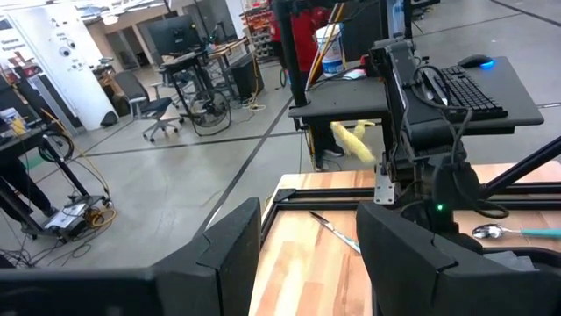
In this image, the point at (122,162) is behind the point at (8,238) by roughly 114 cm.
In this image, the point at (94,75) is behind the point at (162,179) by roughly 196 cm.
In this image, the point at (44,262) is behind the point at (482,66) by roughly 130 cm.
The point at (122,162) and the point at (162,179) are 119 cm apart.
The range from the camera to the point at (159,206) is 277 cm.
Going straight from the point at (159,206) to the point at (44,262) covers 104 cm.
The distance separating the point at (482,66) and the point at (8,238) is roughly 417 cm.
